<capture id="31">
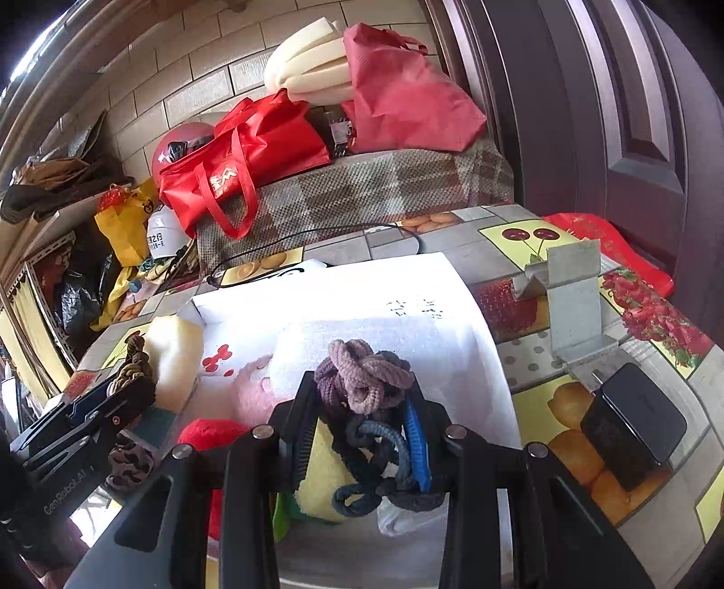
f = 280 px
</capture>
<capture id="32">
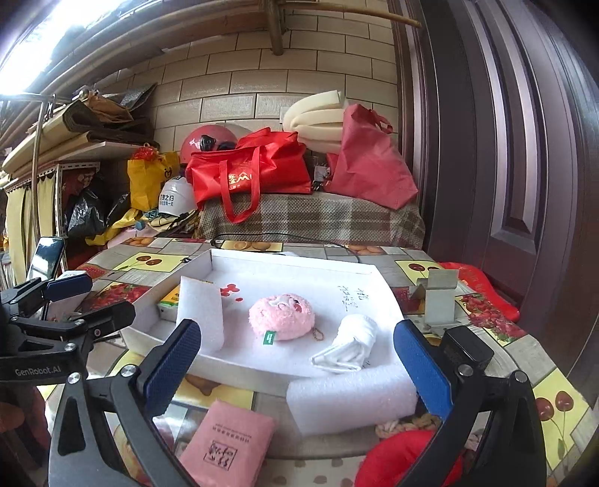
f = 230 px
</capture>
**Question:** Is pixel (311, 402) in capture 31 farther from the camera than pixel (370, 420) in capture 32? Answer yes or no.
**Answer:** no

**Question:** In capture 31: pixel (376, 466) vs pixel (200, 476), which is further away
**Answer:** pixel (376, 466)

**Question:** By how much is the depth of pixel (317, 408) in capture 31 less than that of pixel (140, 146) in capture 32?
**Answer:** 578 mm

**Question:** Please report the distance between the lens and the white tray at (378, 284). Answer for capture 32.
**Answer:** 307 mm

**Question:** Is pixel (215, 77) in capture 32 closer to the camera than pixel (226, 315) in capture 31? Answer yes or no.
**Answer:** no

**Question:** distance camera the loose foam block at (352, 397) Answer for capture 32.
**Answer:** 117 mm

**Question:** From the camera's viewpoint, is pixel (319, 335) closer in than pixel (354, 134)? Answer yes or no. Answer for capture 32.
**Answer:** yes

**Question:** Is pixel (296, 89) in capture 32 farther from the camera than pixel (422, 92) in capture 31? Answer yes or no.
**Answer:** yes

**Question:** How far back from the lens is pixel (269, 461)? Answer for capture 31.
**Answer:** 69 mm

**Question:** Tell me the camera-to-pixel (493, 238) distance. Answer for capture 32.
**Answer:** 496 mm

